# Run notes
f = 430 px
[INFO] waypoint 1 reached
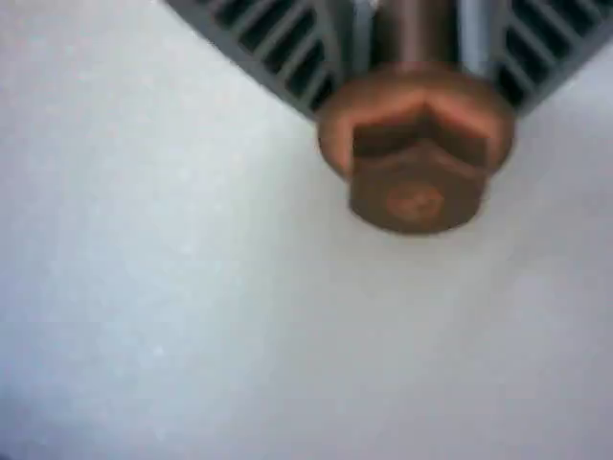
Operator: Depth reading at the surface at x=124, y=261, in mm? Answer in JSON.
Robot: {"result_mm": 150}
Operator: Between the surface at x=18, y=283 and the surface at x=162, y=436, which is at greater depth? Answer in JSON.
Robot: {"result": "surface at x=162, y=436"}
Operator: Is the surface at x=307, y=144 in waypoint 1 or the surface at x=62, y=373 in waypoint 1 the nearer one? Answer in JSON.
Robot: {"result": "surface at x=307, y=144 in waypoint 1"}
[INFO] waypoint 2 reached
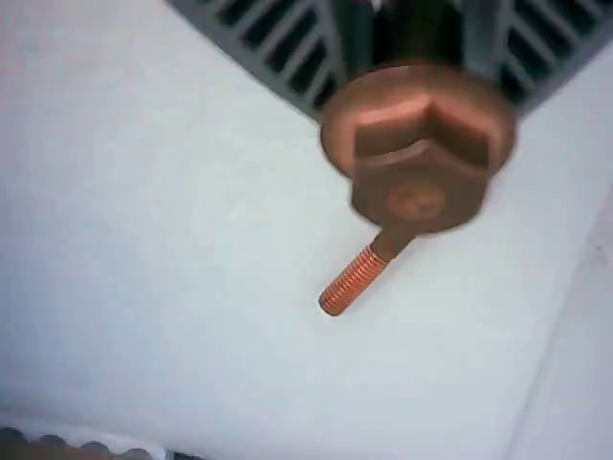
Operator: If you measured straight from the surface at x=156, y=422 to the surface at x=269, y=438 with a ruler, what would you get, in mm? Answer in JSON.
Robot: {"result_mm": 75}
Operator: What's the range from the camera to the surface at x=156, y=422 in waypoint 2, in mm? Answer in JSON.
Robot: {"result_mm": 280}
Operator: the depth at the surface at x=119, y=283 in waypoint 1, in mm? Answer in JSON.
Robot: {"result_mm": 154}
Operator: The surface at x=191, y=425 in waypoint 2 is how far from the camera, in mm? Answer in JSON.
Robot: {"result_mm": 280}
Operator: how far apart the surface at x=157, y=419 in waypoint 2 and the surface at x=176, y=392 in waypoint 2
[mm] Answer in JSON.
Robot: {"result_mm": 19}
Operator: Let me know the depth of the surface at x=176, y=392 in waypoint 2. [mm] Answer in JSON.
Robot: {"result_mm": 287}
